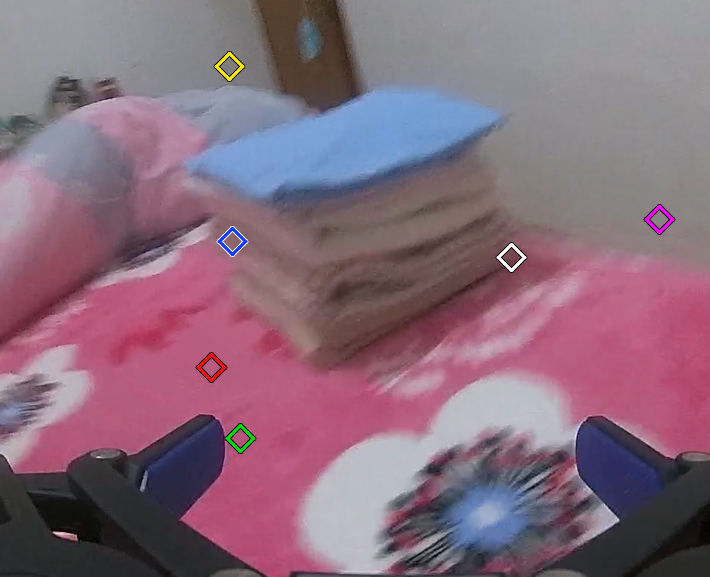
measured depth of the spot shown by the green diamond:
420 millimeters
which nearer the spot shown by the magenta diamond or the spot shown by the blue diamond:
the spot shown by the blue diamond
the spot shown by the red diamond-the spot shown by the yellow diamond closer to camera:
the spot shown by the red diamond
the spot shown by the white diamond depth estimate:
546 millimeters
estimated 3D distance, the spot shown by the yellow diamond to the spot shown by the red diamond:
2509 millimeters
